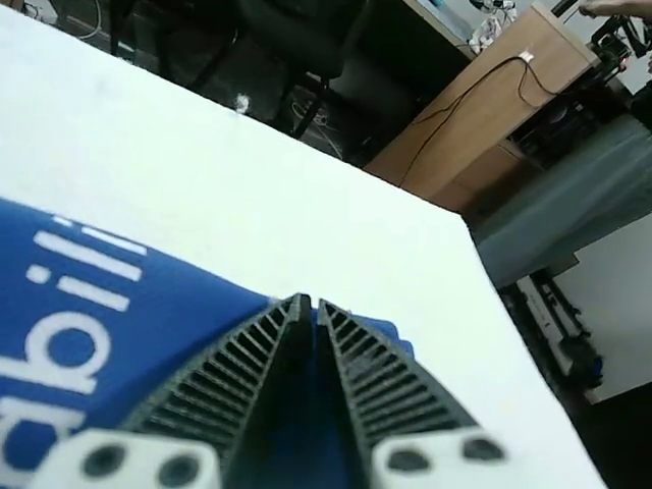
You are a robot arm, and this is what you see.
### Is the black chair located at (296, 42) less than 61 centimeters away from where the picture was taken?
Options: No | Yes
No

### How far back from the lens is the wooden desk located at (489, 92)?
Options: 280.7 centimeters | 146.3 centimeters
146.3 centimeters

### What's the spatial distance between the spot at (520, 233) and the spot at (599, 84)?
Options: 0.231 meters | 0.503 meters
0.503 meters

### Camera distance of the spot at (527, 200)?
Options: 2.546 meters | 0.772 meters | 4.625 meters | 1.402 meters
1.402 meters

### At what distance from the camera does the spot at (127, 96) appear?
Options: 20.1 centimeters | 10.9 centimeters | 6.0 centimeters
20.1 centimeters

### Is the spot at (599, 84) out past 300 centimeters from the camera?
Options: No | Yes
No

